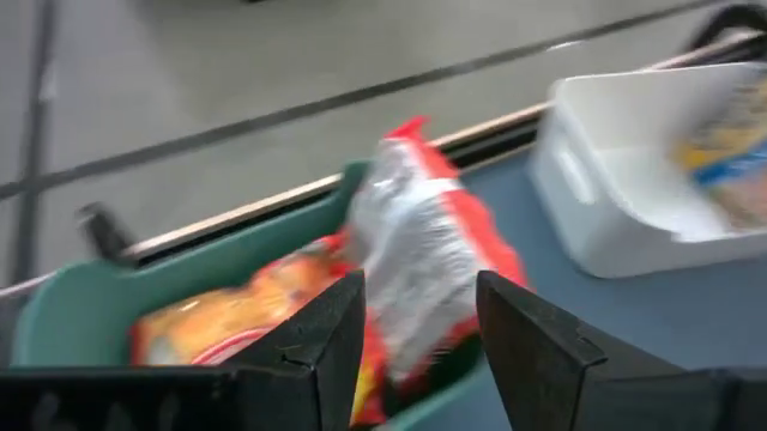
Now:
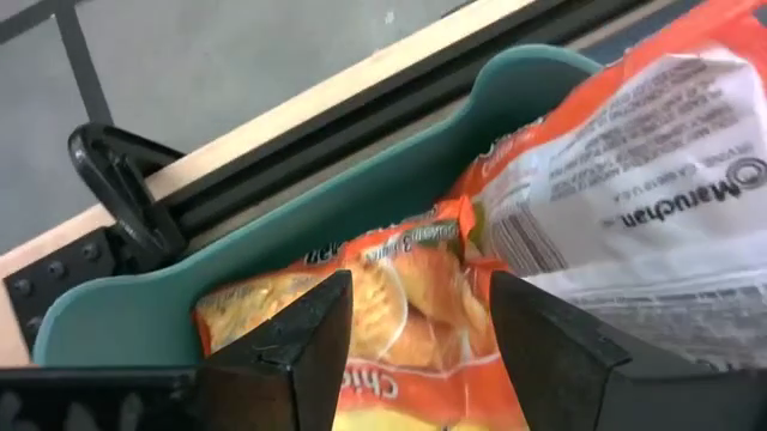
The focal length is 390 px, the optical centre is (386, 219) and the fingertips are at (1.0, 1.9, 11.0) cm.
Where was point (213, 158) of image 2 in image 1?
[170, 236]
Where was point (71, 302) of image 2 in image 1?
[62, 276]
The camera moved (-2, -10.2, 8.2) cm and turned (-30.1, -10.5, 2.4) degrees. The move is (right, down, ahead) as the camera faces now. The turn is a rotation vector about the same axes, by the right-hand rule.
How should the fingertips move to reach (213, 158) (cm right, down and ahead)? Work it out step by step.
In image 1: (170, 236)
Lens distortion: small
With the camera's turn undone = (170, 236) rotated by (30.1, 10.5, -2.4) degrees = (235, 31)
Disparity in y = 31 - 158 = -127 px
Pixels from centre = 31 - 219 = -188 px
Depth = (focal length · move down - pixels from centre · move ahead) / disparity = (390 · (-10.2) - (-188) · 8.2) / (-127) = (-3978 - (-1541.6)) / (-127) = -2436.4 / (-127) = 19.2 cm
Right of the camera = (x - centre x) · depth / focal length = (213 - 386) · 19.2 / 390 = -8.5 cm
Down from the camera = (y - centre y) · depth / focal length = (158 - 219) · 19.2 / 390 = -3.0 cm
From the fingertips = (right, down, depth) - fingertips = (-8.5, -3.0, 19.2) - (1.0, 1.9, 11.0) = (-9.5, -4.9, 8.2) cm
Would closing now pinch that exact spot? no
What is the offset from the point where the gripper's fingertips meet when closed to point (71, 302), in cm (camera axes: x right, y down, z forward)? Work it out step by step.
In image 1: (62, 276)
Lens distortion: small
With the camera's turn undone = (62, 276) rotated by (30.1, 10.5, -2.4) degrees = (154, 80)
Disparity in y = 80 - 302 = -222 px
Pixels from centre = 80 - 219 = -139 px
Depth = (focal length · move down - pixels from centre · move ahead) / disparity = (390 · (-10.2) - (-139) · 8.2) / (-222) = (-3978 - (-1139.8)) / (-222) = -2838.2 / (-222) = 12.8 cm
Right of the camera ≈ -10.5 cm
Down from the camera ≈ 2.8 cm
From the fingertips = (right, down, depth) - fingertips = (-10.5, 2.8, 12.8) - (1.0, 1.9, 11.0) = (-11.5, 0.9, 1.8) cm
Would closing now pinch that exact spot? no
